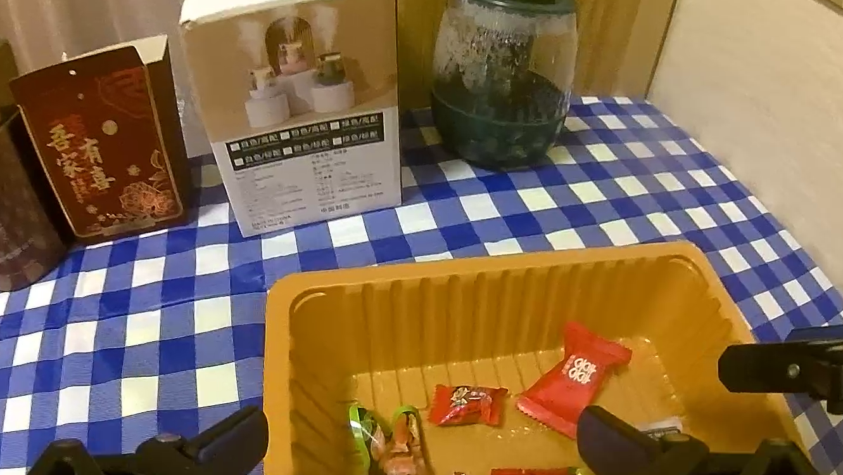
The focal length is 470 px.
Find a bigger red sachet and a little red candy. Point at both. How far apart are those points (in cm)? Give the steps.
Bigger red sachet: at (576, 379), depth: about 26.2 cm
Little red candy: at (468, 404), depth: about 26.3 cm
Difference across the image: about 6.5 cm
Depth difference = 26.3 - 26.2 = 0.1 cm
Distance = sqrt(difference across the image^2 + depth difference^2) = sqrt(6.5^2 + 0.1^2) = 6.5 cm
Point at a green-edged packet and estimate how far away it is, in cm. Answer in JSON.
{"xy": [401, 465], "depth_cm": 22.5}
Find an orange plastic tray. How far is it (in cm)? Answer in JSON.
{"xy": [715, 300], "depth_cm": 25.7}
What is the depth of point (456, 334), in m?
0.28
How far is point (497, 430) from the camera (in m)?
0.27
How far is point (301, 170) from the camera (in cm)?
33.1
